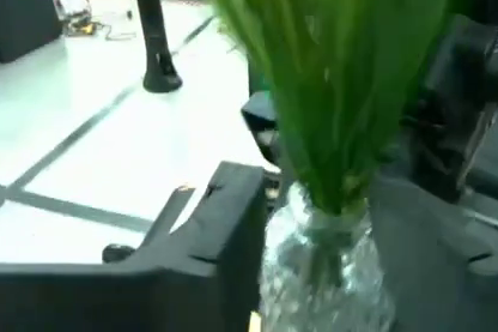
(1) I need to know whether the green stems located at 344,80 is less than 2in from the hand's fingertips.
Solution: yes
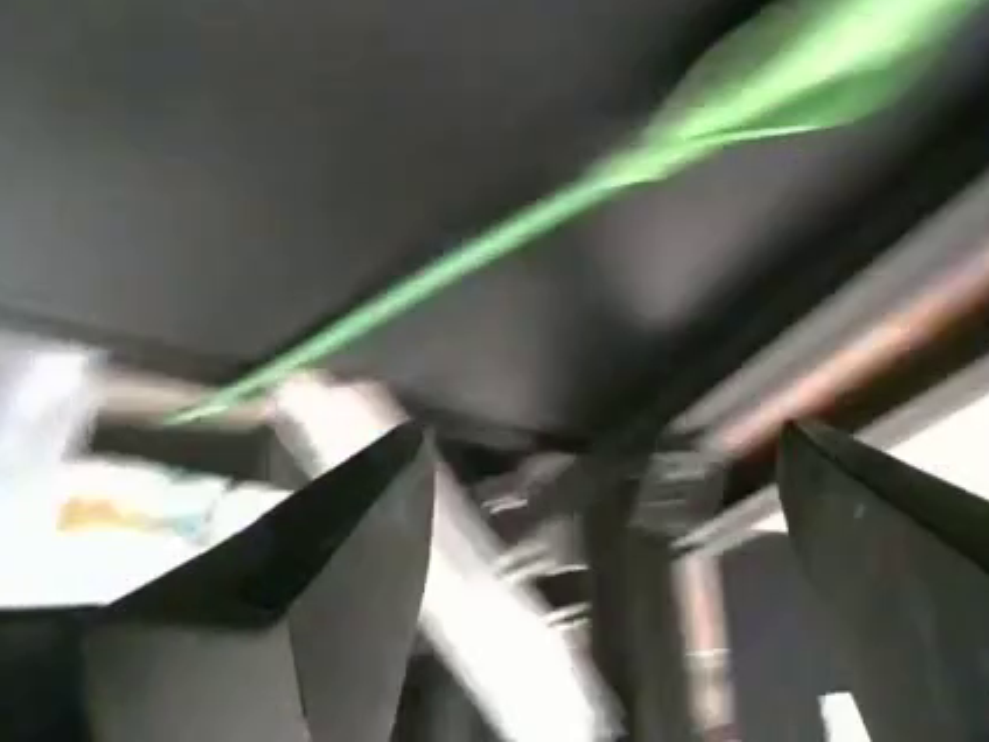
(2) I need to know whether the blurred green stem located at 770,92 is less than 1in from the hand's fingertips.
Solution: no
